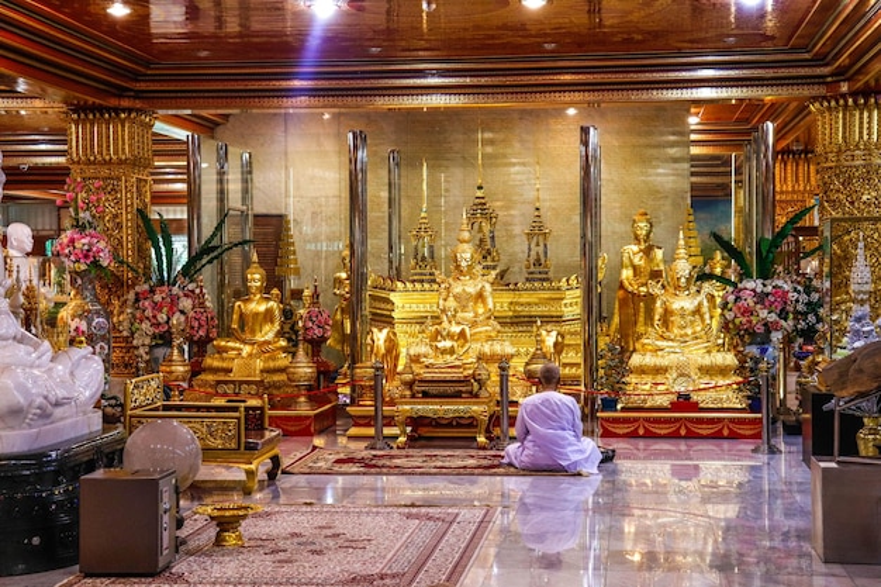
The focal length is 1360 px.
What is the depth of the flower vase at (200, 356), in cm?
1317.2
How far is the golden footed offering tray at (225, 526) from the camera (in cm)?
690.2
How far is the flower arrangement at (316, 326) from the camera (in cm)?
1294.5
